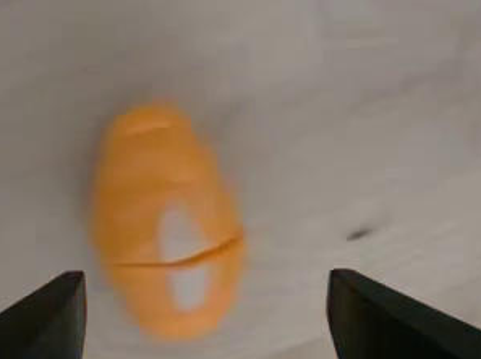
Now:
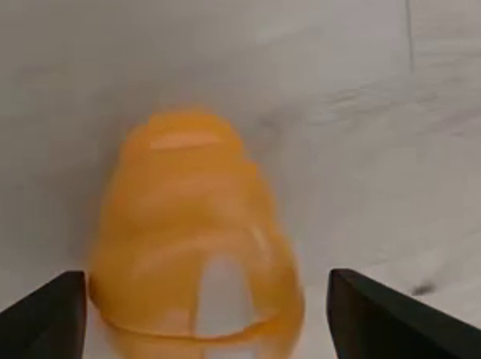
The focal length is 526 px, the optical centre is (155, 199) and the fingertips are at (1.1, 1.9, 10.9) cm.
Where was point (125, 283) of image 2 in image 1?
[108, 230]
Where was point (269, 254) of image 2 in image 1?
[212, 200]
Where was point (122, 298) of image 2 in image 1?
[106, 242]
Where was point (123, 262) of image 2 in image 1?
[110, 212]
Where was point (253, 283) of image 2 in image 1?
[201, 221]
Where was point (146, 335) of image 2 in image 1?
[124, 265]
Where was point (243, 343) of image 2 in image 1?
[197, 266]
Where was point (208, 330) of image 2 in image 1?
[168, 257]
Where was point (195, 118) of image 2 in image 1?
[157, 110]
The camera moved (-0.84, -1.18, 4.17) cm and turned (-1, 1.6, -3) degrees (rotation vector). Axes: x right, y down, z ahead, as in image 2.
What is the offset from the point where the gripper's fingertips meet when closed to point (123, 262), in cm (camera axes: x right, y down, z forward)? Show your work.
Same point in image 1: (110, 212)
Lens distortion: small
With the camera's turn undone = (110, 212) rotated by (1, -1.6, 3) degrees = (95, 200)
Parallax in y = 200 - 262 = -62 px
Pixels from centre = 200 - 199 = 1 px
Depth = (focal length · move down - pixels from centre · move ahead) / parallax = (526 · (-1.18) - 1 · 4.17) / (-62) = (-620.68 - 4.17) / (-62) = -624.85 / (-62) = 10.1 cm
Right of the camera = (x - centre x) · depth / focal length = (123 - 155) · 10.1 / 526 = -0.6 cm
Down from the camera = (y - centre y) · depth / focal length = (262 - 199) · 10.1 / 526 = 1.2 cm
Offset = (right, down, depth) - fingertips = (-0.6, 1.2, 10.1) - (1.1, 1.9, 10.9) = (-1.7, -0.7, -0.8) cm
Is that point where the fingertips would close? yes
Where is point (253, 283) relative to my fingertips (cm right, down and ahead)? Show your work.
Same point in image 1: (201, 221)
Lens distortion: small
With the camera's turn undone = (201, 221) rotated by (1, -1.6, 3) degrees = (185, 214)
Parallax in y = 214 - 283 = -69 px
Pixels from centre = 214 - 199 = 15 px
Depth = (focal length · move down - pixels from centre · move ahead) / parallax = (526 · (-1.18) - 15 · 4.17) / (-69) = (-620.68 - 62.55) / (-69) = -683.23 / (-69) = 9.9 cm
Right of the camera = (x - centre x) · depth / focal length = (253 - 155) · 9.9 / 526 = 1.8 cm
Down from the camera = (y - centre y) · depth / focal length = (283 - 199) · 9.9 / 526 = 1.6 cm
Offset = (right, down, depth) - fingertips = (1.8, 1.6, 9.9) - (1.1, 1.9, 10.9) = (0.7, -0.3, -1.0) cm
Is that point where the fingertips would close? yes
